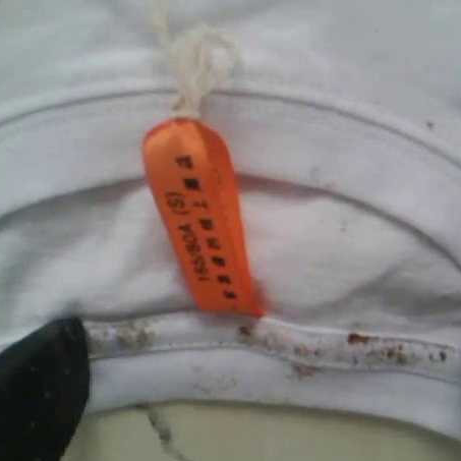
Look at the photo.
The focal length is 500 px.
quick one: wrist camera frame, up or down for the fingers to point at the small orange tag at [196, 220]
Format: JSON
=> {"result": "up"}
